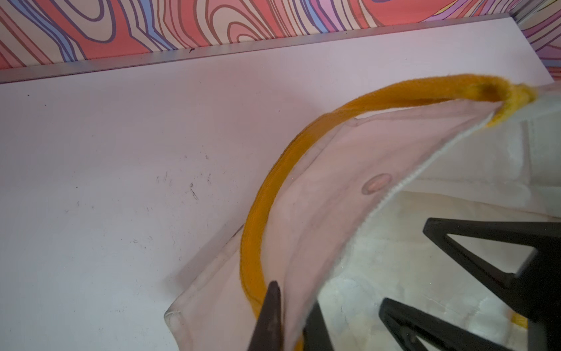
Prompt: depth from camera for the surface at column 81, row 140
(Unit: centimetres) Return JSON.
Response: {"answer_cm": 31.3}

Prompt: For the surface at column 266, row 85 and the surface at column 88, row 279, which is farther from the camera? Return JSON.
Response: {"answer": "surface at column 266, row 85"}

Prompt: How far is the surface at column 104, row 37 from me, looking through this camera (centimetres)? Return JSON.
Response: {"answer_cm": 34.1}

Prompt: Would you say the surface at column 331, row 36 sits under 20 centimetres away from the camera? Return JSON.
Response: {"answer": false}

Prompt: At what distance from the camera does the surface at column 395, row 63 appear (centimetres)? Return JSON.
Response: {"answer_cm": 44.1}

